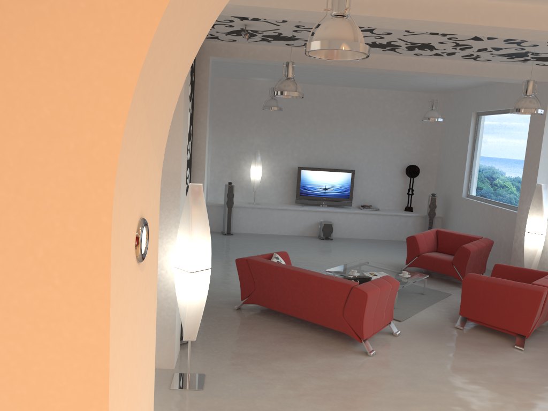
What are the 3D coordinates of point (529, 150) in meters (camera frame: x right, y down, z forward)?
(4.08, -0.88, 7.58)

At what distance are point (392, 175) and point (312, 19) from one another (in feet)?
25.3

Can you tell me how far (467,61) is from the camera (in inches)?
276

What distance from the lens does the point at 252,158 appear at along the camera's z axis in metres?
11.3

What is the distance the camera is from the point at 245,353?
4.87 meters

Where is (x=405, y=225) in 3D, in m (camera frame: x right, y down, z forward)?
(3.09, 0.47, 11.16)

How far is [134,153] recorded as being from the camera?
94 centimetres

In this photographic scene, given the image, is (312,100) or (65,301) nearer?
(65,301)

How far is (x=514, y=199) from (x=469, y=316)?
11.6 feet

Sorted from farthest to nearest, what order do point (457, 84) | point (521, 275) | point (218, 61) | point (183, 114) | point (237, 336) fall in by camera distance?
point (457, 84) → point (218, 61) → point (521, 275) → point (237, 336) → point (183, 114)

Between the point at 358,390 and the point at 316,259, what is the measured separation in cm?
465

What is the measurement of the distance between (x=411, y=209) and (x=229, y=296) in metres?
6.39

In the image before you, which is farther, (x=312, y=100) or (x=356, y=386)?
(x=312, y=100)

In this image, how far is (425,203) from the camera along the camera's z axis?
11.7 meters

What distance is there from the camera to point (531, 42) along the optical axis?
5573mm

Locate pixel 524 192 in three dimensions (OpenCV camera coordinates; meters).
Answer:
(4.04, -0.20, 7.66)

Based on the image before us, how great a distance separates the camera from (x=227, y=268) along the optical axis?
794 centimetres

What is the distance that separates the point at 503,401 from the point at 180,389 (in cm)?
288

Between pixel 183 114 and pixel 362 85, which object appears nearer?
pixel 183 114

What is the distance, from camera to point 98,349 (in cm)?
87

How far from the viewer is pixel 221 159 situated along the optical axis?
443 inches

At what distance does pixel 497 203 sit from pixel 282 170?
4.76 metres

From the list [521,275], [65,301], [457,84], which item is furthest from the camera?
[457,84]
